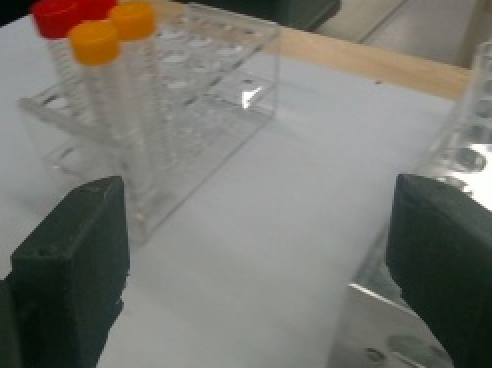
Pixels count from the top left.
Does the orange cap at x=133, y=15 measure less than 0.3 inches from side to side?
nope
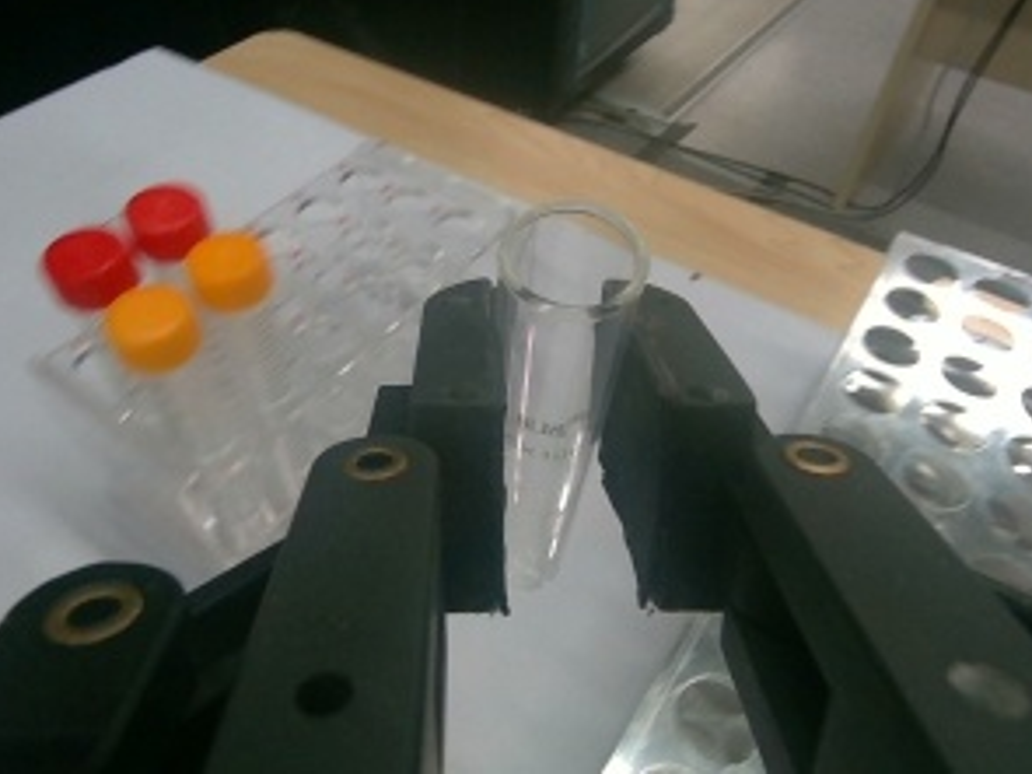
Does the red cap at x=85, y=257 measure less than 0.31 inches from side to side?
nope
